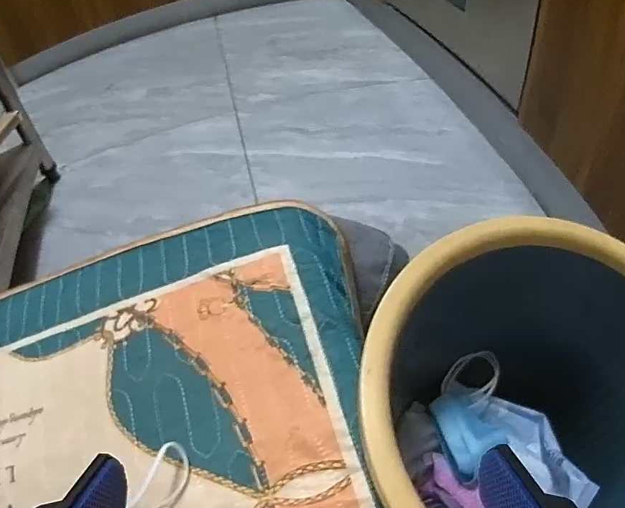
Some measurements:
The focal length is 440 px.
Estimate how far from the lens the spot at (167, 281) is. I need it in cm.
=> I'd say 31.3 cm.
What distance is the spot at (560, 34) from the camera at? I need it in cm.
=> It's about 47.0 cm away.
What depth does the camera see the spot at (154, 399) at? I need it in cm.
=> Close to 25.7 cm.
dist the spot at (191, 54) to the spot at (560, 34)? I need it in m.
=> Roughly 0.996 m in a straight line.
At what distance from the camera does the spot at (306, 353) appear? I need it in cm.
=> I'd estimate 26.4 cm.
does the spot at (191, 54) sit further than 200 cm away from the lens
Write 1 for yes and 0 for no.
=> 0
